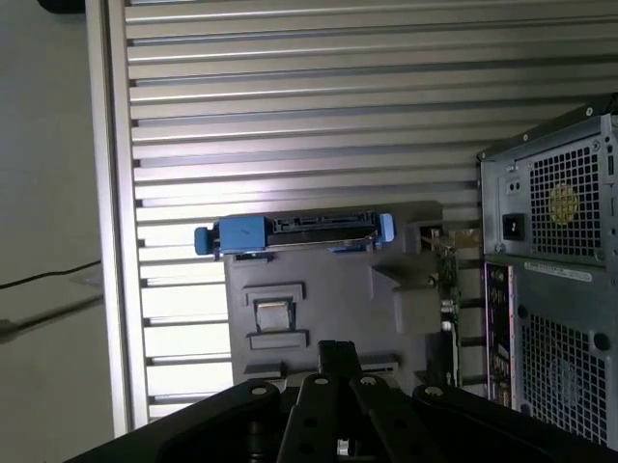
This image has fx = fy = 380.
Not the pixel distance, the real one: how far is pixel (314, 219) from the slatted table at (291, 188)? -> 6.2 in
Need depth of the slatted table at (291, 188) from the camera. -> 14.9 in
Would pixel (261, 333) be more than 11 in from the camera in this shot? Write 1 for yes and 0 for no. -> 1
